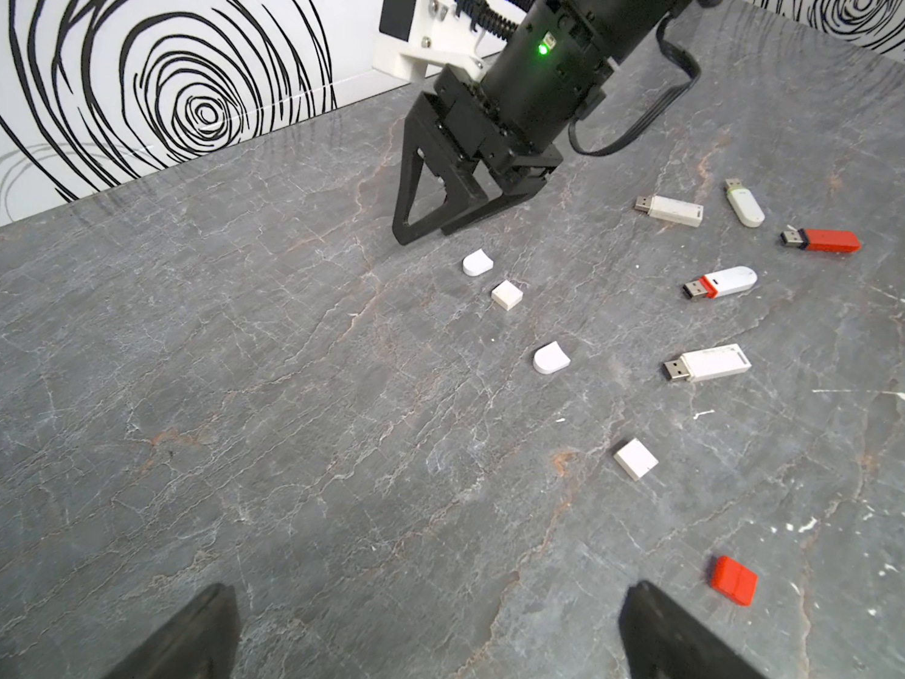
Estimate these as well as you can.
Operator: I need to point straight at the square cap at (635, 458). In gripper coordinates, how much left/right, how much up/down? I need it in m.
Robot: Shift 0.124 m to the right and 0.066 m down.
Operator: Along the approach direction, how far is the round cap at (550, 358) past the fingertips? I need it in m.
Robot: Something like 0.191 m.
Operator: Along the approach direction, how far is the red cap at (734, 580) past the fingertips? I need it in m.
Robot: Something like 0.079 m.
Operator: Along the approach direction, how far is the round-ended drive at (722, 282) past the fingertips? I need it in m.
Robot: Something like 0.240 m.
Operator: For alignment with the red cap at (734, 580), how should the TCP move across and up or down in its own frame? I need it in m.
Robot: The sideways and vertical offset from the gripper's axis to the red cap at (734, 580) is 0.158 m to the right and 0.097 m down.
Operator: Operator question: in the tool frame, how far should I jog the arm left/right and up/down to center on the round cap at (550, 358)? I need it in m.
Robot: The in-plane displacement from the gripper axis to the round cap at (550, 358) amounts to 0.085 m to the right and 0.033 m down.
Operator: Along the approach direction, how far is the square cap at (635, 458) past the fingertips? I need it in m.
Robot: Something like 0.132 m.
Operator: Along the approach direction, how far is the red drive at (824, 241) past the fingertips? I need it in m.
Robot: Something like 0.271 m.
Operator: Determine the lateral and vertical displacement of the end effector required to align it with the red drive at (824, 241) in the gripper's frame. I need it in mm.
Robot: In the tool frame, pointing the fingers straight at the red drive at (824, 241) calls for a shift of 316 mm to the right and 26 mm up.
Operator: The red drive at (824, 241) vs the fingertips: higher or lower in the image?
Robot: In the image, the red drive at (824, 241) appears higher than the fingertips.
